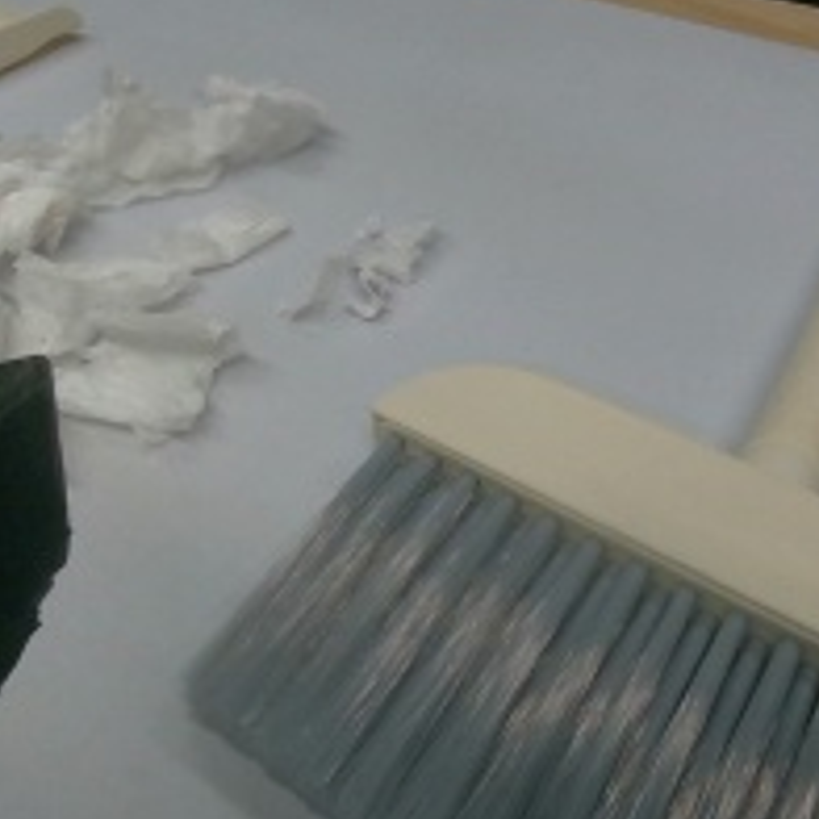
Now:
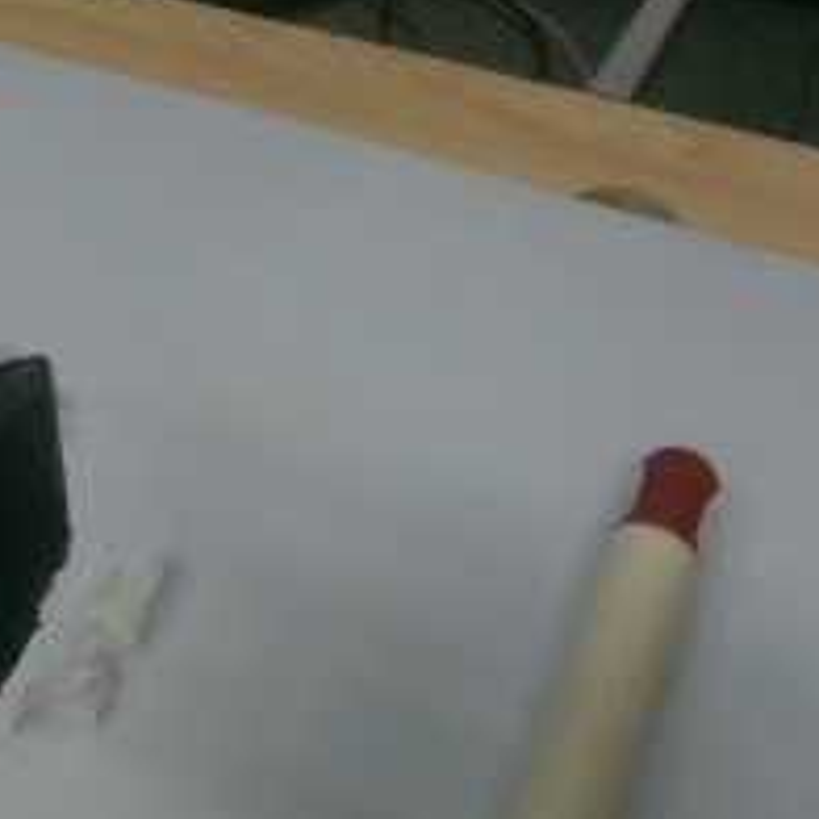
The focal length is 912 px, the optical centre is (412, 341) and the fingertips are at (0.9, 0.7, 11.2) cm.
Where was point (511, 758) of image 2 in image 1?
[761, 374]
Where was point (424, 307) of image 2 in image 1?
[658, 98]
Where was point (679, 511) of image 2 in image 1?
out of view
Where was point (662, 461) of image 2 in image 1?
out of view
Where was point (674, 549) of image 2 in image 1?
out of view
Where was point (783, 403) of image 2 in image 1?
out of view
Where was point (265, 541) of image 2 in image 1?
[520, 224]
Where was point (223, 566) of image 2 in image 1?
[482, 236]
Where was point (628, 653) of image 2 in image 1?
out of view
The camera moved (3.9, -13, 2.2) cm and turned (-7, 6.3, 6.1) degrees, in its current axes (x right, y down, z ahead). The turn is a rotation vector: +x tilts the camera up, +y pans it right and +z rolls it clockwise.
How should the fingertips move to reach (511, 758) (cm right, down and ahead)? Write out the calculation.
Match in image 1: (761, 374)
Lens distortion: small
With the camera's turn undone = (761, 374) rotated by (7, -6.3, -6.1) degrees = (647, 232)
Parallax in y = 232 − 758 = -526 px
Pixels from centre = 232 − 341 = -109 px
Depth = (focal length × move down − pixels from centre × move ahead) / parallax = (912 × (-13) − (-109) × 2.2) / (-526) = (-11856 − (-239.8)) / (-526) = -11616.2 / (-526) = 22.1 cm
Right of the camera = (x − centre x) × depth / focal length = (511 − 412) × 22.1 / 912 = 2.4 cm
Down from the camera = (y − centre y) × depth / focal length = (758 − 341) × 22.1 / 912 = 10.1 cm
From the fingertips = (right, down, depth) − fingertips = (2.4, 10.1, 22.1) − (0.9, 0.7, 11.2) = (1.5, 9.4, 10.9) cm
Would closing now pinch that exact spot? no
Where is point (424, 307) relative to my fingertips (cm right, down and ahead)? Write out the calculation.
Match in image 1: (658, 98)
Lens distortion: small
With the camera's turn undone = (658, 98) rotated by (7, -6.3, -6.1) degrees = (528, -39)
Parallax in y = -39 − 307 = -346 px
Pixels from centre = -39 − 341 = -380 px
Depth = (focal length × move down − pixels from centre × move ahead) / parallax = (912 × (-13) − (-380) × 2.2) / (-346) = (-11856 − (-836)) / (-346) = -11020 / (-346) = 31.8 cm
Right of the camera = (x − centre x) × depth / focal length = (424 − 412) × 31.8 / 912 = 0.4 cm
Down from the camera = (y − centre y) × depth / focal length = (307 − 341) × 31.8 / 912 = -1.2 cm
From the fingertips = (right, down, depth) − fingertips = (0.4, -1.2, 31.8) − (0.9, 0.7, 11.2) = (-0.5, -1.9, 20.6) cm
Would closing now pinch that exact spot? no
